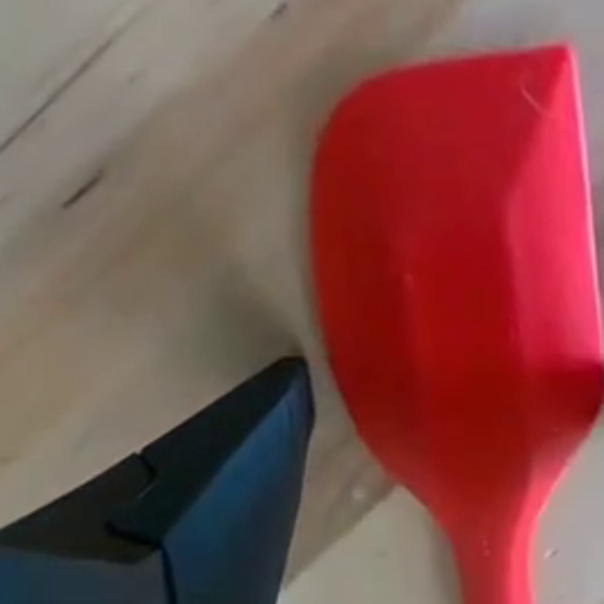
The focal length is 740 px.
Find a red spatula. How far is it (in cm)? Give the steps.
Location: (450, 178)
Edge pixels: (337, 373), (602, 350)
Size in pixels = sqrt((602 - 337)^2 + (373 - 350)^2) = 266 px
Actual size ≈ 3.5 cm
Depth = focal length * actual size / size in pixels = 740 * 3.5 / 266 = 9.7 cm
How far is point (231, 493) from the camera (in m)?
0.071
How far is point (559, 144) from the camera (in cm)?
9.0
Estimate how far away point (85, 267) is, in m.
0.097
